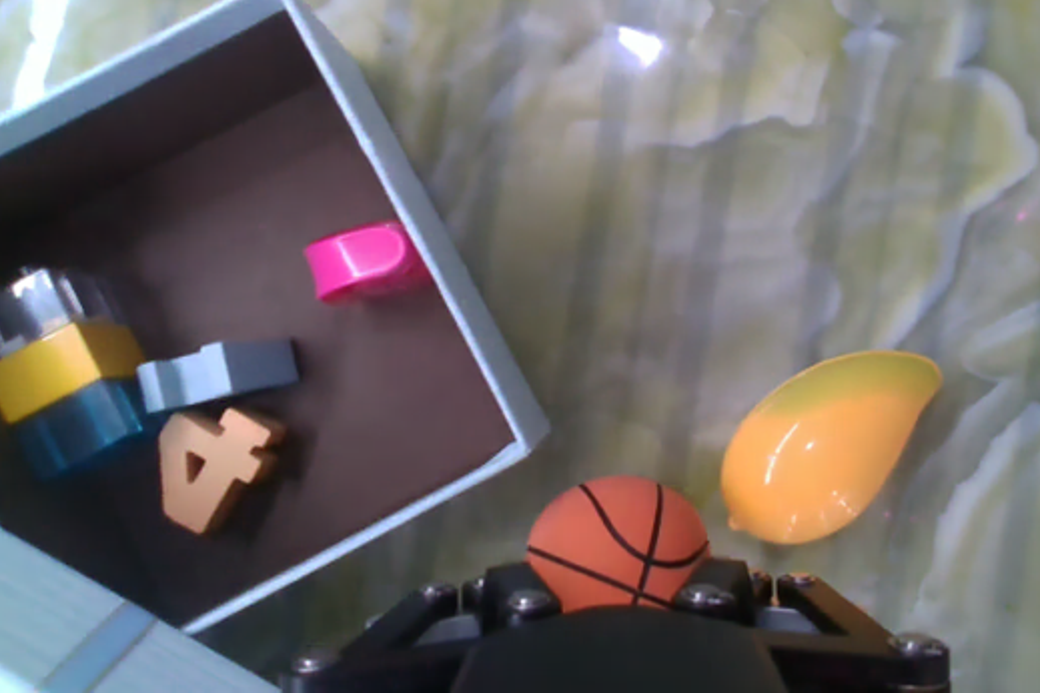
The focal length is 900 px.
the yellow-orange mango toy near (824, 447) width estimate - 46 millimeters
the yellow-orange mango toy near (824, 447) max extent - 69 millimeters
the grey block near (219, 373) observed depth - 279 millimeters
